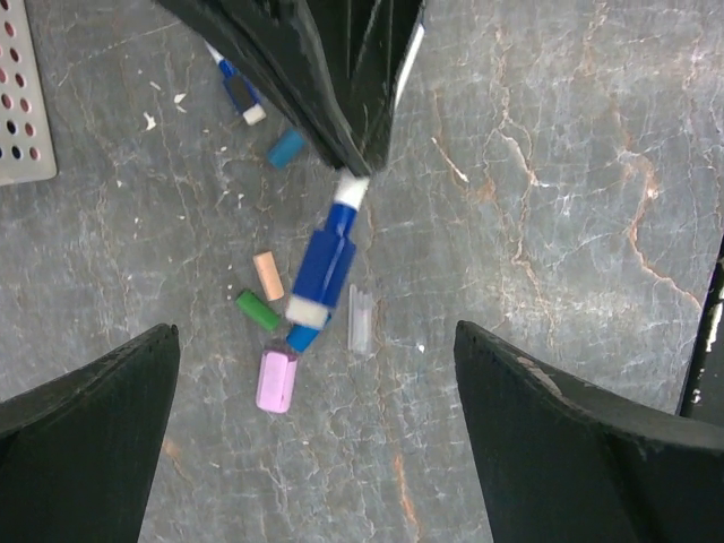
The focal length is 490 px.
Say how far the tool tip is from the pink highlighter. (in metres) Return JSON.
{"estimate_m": 0.173}
